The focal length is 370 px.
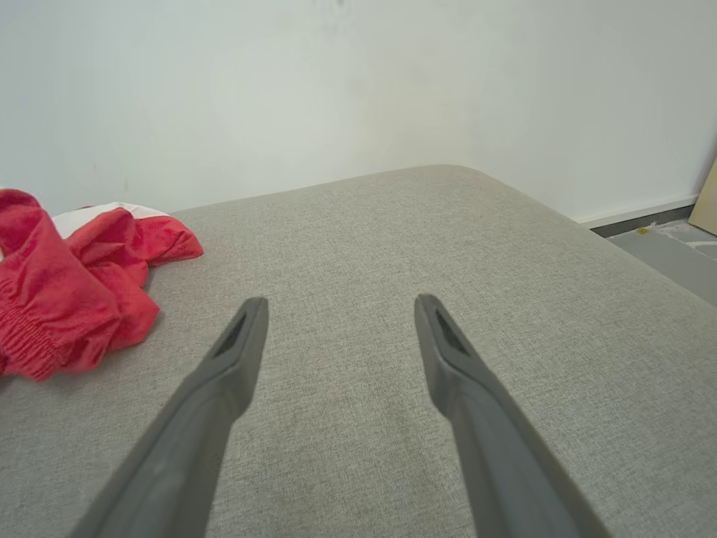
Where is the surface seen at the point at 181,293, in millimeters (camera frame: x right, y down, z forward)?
(-137, 19, 278)

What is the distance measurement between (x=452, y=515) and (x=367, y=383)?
0.255 ft

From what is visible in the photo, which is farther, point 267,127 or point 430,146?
point 430,146

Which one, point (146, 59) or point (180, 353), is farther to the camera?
point (146, 59)

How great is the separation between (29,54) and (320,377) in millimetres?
612

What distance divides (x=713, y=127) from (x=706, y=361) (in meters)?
0.97

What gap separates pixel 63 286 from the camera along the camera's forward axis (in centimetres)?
19.6

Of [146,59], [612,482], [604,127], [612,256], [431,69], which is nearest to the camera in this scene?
[612,482]

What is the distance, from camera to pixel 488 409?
7.1 centimetres

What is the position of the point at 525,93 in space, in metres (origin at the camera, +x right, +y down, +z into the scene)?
(0.307, -0.322, 0.686)

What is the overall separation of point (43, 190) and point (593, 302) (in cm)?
73.5

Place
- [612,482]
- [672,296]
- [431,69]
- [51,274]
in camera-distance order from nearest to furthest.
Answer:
[612,482] → [51,274] → [672,296] → [431,69]

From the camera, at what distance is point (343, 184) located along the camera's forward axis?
481 mm

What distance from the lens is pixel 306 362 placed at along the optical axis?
0.709ft

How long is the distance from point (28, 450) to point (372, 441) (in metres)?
0.18

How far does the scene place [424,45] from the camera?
0.61m

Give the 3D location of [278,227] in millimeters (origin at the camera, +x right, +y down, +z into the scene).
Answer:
(-79, -41, 364)

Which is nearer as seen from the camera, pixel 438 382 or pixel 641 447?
pixel 438 382

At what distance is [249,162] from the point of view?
0.62 meters

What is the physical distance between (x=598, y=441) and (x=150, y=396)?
23.8 cm

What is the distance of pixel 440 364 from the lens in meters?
0.08

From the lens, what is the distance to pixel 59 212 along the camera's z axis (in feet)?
1.89

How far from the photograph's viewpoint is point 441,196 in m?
0.41
